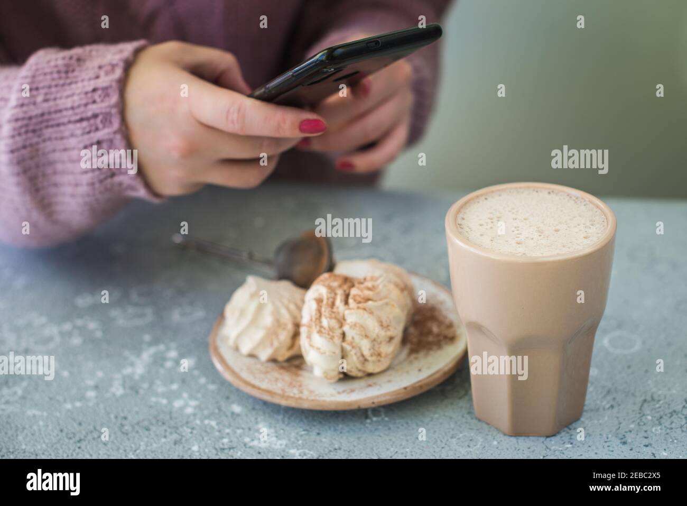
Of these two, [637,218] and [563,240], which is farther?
[637,218]

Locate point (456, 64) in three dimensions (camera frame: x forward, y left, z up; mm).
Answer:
(1997, -349, 579)

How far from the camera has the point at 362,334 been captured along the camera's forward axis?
1.81ft

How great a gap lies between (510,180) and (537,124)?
19 centimetres

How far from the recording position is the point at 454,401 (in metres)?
0.57

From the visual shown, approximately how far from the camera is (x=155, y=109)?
2.14 ft

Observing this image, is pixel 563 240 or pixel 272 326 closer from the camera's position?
pixel 563 240

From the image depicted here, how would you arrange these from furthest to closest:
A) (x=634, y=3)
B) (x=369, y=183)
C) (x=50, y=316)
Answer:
(x=634, y=3) > (x=369, y=183) > (x=50, y=316)

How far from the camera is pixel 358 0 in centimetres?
103

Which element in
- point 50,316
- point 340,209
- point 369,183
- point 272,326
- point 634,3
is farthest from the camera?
point 634,3

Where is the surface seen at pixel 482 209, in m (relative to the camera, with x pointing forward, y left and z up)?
(0.52, -0.11, 0.03)

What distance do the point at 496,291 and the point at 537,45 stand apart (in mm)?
1656

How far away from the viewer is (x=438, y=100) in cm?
201

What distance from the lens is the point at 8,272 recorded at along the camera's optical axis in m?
0.84

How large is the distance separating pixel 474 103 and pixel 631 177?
0.53 meters

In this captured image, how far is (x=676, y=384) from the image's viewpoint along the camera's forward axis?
1.85 feet

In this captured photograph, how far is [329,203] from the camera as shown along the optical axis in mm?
975

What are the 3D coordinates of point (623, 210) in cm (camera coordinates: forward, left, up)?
(88, -38, 6)

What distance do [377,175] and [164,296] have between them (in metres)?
0.61

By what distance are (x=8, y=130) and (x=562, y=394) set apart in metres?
0.61

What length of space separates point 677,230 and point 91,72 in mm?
717

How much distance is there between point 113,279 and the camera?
814 millimetres

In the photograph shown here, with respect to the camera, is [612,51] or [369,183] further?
[612,51]
